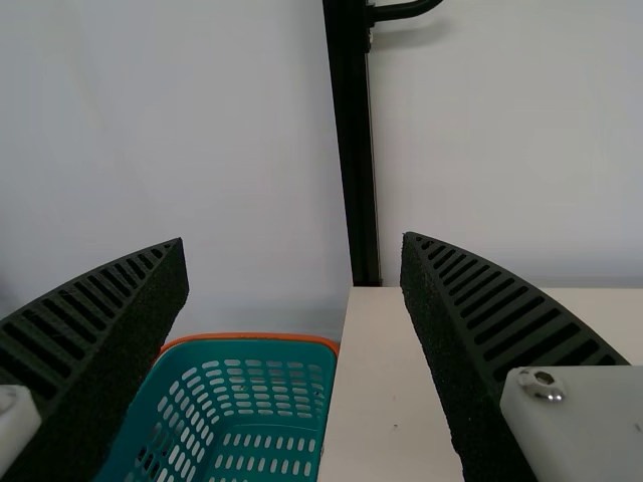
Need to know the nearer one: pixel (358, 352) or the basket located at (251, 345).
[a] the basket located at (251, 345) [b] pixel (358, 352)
[b] pixel (358, 352)
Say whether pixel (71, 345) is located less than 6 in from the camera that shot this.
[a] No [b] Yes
[b] Yes
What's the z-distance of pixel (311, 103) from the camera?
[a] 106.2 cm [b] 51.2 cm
[b] 51.2 cm
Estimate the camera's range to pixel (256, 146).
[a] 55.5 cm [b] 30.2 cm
[a] 55.5 cm
